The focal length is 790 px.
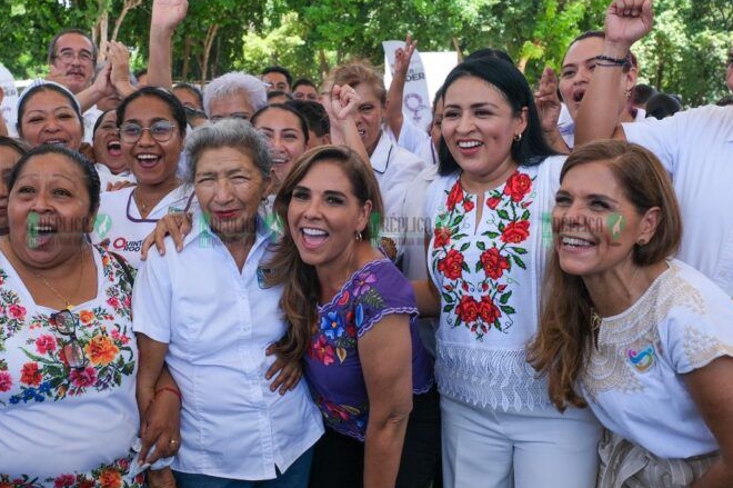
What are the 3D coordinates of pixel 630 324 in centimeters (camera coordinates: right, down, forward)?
(73, 22, 223)

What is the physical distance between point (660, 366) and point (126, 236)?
201 cm

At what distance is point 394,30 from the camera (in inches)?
716

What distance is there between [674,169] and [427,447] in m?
1.34

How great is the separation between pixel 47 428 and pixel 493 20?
58.6 feet

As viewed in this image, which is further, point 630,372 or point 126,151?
point 126,151

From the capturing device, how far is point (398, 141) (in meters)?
5.39

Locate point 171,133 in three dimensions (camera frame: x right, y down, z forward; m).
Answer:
(-0.81, -0.46, 3.24)

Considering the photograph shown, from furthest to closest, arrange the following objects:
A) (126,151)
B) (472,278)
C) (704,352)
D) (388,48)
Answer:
(388,48) → (126,151) → (472,278) → (704,352)

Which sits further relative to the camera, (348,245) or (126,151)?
(126,151)

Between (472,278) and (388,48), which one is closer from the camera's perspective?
(472,278)

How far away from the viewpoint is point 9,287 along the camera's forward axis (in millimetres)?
2258

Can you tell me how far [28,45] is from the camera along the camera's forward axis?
16.7 m

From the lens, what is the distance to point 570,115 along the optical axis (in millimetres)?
4043

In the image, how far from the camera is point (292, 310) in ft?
8.24

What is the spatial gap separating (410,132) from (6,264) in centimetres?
347

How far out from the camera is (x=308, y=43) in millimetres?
19585

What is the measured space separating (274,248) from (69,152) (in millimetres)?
724

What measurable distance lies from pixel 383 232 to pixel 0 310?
1.54 m

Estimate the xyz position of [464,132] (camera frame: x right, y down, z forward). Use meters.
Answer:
(0.31, -0.36, 2.54)

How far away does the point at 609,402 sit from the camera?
228cm

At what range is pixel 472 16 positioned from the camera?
17844 millimetres

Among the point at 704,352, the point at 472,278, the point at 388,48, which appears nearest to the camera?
the point at 704,352
